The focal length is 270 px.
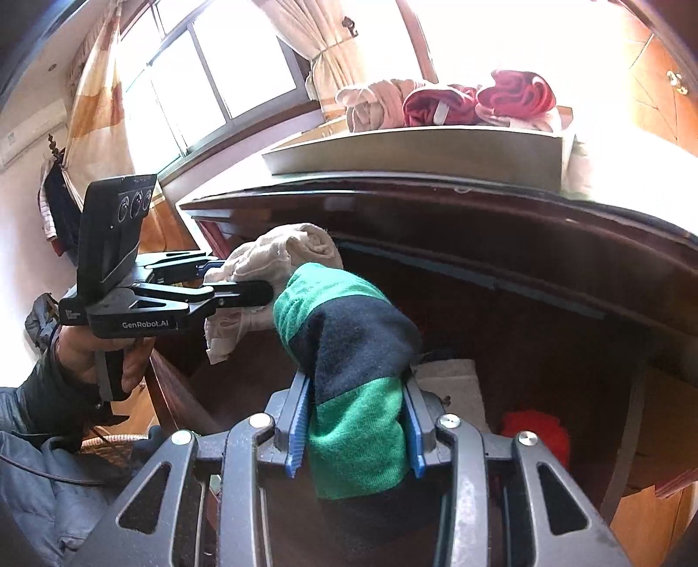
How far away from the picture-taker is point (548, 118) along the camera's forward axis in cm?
14.1

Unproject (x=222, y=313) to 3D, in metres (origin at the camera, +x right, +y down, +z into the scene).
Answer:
(-0.101, 0.010, 0.190)

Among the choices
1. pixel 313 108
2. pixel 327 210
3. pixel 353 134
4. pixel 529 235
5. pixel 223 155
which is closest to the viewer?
pixel 529 235

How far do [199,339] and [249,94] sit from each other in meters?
1.55

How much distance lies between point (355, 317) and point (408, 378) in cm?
3.0

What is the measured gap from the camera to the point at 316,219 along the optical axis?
228mm

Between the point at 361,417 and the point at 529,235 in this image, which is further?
the point at 529,235

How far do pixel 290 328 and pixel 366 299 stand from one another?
0.04 meters

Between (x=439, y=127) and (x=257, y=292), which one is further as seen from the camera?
(x=257, y=292)

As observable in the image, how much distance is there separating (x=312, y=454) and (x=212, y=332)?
0.510ft

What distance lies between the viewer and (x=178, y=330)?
5.37 inches

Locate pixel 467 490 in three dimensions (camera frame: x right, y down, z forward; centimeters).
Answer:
(2.6, 4.3, 4.5)

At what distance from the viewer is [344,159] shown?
0.624 ft

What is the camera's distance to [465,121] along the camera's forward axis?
18.0cm

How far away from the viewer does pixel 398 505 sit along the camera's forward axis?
0.238ft

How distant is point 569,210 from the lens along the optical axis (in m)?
0.09

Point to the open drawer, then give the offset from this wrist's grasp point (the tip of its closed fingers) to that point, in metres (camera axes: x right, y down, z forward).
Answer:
[545,349], offset (0.151, 0.002, 0.039)

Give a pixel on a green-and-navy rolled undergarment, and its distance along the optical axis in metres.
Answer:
[354, 375], 0.087 metres

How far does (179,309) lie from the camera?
0.432 ft
